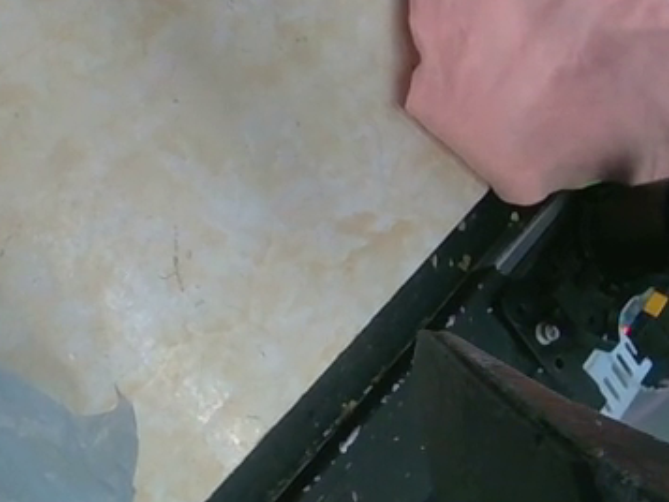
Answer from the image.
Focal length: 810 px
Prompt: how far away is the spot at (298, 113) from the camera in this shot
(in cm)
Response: 44.3 cm

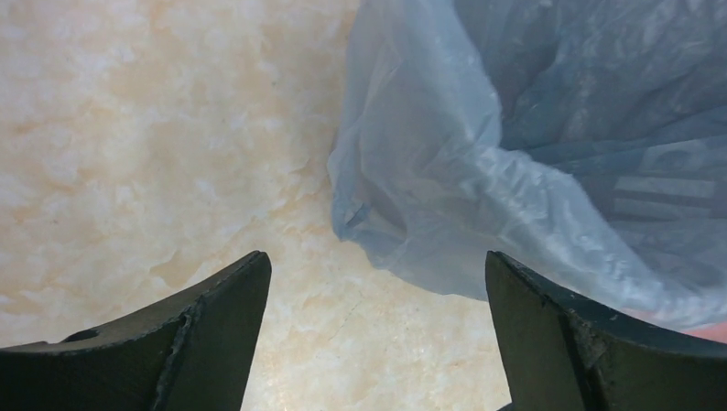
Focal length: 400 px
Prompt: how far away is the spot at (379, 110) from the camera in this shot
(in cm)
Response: 16.3 cm

